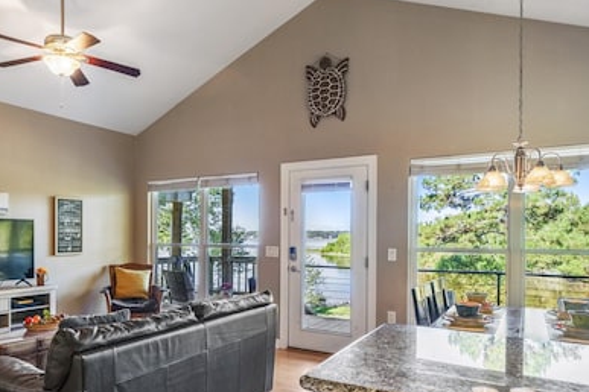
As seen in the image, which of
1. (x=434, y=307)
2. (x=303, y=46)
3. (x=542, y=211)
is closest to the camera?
(x=434, y=307)

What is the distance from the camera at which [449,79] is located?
15.9ft

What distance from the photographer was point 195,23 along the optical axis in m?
5.09

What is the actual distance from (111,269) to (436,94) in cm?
447

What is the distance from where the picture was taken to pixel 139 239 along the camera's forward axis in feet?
22.1

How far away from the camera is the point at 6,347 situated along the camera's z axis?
3.13 metres

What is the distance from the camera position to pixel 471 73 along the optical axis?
4.77 meters

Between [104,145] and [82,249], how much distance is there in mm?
1491

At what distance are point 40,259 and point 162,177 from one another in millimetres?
1969

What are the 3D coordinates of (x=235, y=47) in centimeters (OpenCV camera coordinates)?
(-74, -176, 578)

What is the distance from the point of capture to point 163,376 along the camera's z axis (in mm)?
2557

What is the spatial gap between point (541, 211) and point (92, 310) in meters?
5.34

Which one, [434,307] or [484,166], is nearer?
[434,307]

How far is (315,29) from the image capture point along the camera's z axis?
5.51 m

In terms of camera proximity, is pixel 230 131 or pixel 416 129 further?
pixel 230 131

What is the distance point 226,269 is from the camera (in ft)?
19.7

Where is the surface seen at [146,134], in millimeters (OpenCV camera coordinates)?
(-2161, -887, 6749)

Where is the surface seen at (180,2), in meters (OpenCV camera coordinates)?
(-1.14, -1.88, 4.70)

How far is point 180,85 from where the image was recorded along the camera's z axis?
20.0 feet

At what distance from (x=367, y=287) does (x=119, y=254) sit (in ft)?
11.8

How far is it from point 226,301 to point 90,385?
1.27 metres

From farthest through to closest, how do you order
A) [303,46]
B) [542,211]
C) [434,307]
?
[303,46], [542,211], [434,307]

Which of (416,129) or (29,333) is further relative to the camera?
(416,129)
